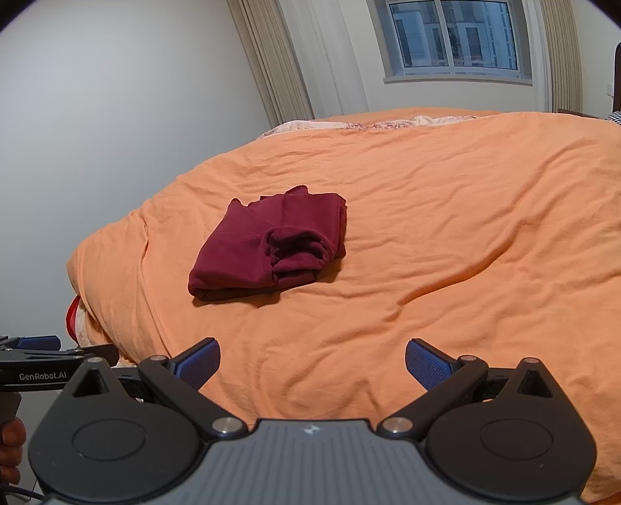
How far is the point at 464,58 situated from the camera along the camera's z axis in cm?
225.5

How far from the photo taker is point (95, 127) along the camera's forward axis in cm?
138.0

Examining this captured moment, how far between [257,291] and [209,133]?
7.440 ft

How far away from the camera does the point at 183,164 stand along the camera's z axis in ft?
6.799

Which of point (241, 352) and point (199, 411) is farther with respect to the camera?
point (241, 352)

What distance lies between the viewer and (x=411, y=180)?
0.581m

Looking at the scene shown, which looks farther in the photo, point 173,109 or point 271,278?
point 173,109

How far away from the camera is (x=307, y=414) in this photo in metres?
0.273

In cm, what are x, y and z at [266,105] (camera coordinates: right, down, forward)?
(-48.0, -159.7, 285.2)

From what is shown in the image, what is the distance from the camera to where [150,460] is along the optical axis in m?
0.039

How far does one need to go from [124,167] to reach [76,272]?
1249 millimetres

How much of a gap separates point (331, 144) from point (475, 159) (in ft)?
1.402

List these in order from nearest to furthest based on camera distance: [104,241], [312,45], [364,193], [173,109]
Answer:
[364,193] → [104,241] → [173,109] → [312,45]

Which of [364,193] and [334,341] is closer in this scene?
[334,341]

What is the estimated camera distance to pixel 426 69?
8.096ft

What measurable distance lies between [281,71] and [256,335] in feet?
9.694

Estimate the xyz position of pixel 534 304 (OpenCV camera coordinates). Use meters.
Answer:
(0.272, 0.057, 0.273)

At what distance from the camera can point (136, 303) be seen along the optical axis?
47.7 centimetres

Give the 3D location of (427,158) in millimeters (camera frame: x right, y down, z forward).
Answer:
(280, -231, 638)

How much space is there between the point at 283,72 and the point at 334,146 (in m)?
2.337

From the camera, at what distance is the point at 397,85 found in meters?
2.301

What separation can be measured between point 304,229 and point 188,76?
2.353m

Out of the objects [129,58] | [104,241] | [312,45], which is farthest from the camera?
[312,45]
